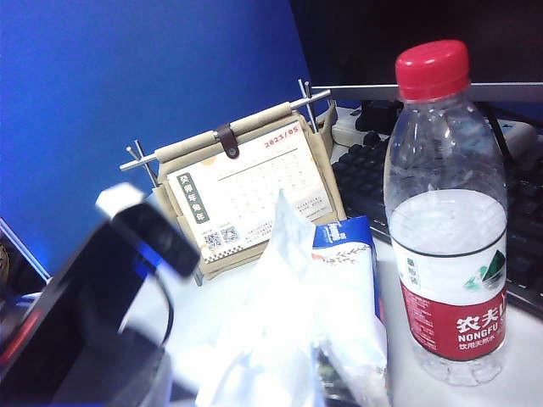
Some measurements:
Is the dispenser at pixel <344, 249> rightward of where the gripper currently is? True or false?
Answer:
True.
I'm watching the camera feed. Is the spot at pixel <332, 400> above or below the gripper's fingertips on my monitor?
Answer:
Below.
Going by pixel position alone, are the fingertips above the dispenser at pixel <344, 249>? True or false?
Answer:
False.
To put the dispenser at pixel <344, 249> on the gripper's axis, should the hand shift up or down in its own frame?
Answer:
Down.
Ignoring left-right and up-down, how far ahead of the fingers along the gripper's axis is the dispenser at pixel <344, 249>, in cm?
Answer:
20.5 cm.
